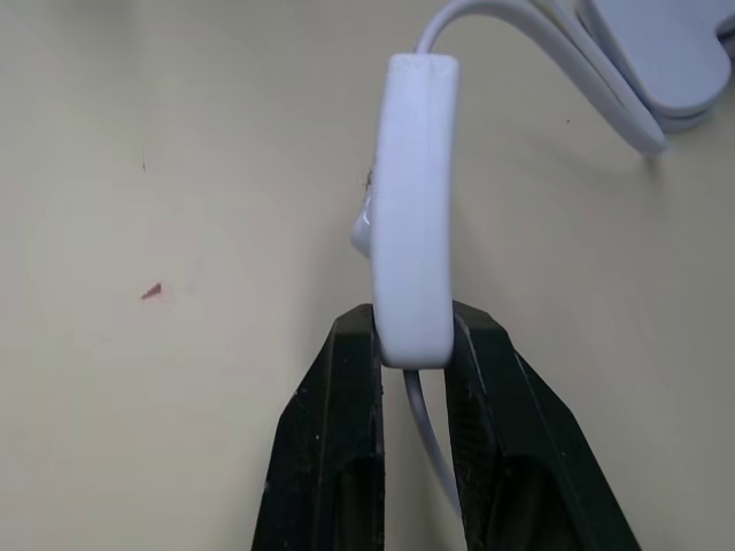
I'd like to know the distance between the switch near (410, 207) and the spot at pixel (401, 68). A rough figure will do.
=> 28 millimeters
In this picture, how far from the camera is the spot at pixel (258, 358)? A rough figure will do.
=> 141 millimeters
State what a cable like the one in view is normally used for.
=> It is normally used to carry electrical power or signals.
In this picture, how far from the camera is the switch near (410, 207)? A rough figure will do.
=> 79 millimeters
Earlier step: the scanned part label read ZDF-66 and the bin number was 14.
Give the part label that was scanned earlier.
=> ZDF-66
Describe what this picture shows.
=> Black gripper fingers hold a white rectangular block with a white cable attached, above a pale surface with a small red mark, and more white cable and a white plastic part are at the top right.
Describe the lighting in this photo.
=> Soft and fairly even, slightly dim
